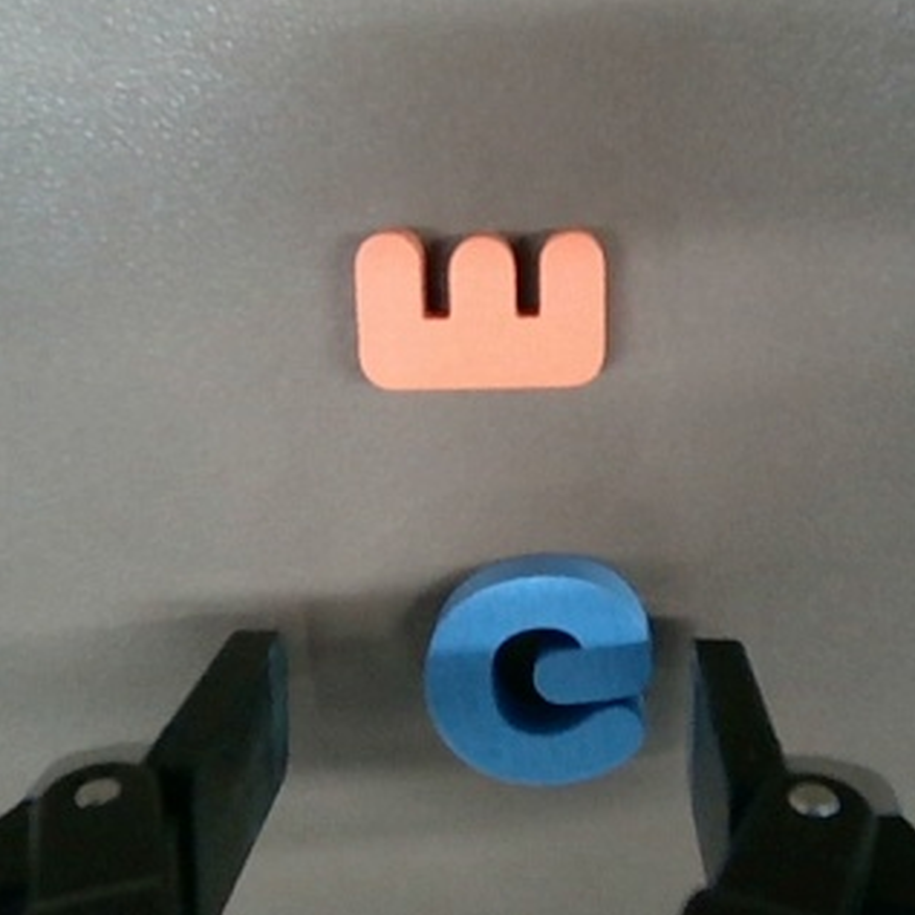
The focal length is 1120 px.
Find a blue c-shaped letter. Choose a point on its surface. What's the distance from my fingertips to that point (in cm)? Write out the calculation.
Where the fingertips would meet: pixel (484, 724), depth ≈ 16.4 cm
Blue c-shaped letter: pixel (541, 648), depth ≈ 15.7 cm
Ahead = object depth − fingertip depth = 15.7 − 16.4 = -0.7 cm
Right of the fingertips ≈ 0.8 cm
Down from the fingertips ≈ -1.3 cm
Distance = √(ahead² + right² + down²) = √((-0.7)² + 0.8² + (-1.3)²) = 1.7 cm
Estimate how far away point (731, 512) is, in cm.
15.8
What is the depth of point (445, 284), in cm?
14.9
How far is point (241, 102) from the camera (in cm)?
14.5
